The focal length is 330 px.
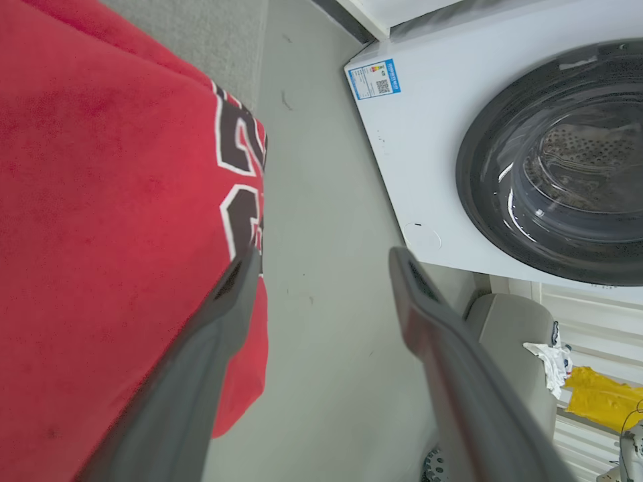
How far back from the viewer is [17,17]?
8.1cm

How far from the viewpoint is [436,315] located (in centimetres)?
8.1

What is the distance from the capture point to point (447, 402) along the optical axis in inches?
2.65

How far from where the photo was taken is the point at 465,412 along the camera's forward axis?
0.06 metres

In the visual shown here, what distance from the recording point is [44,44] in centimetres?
8.7

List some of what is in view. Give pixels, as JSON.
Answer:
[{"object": "garment", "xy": [59, 234]}]
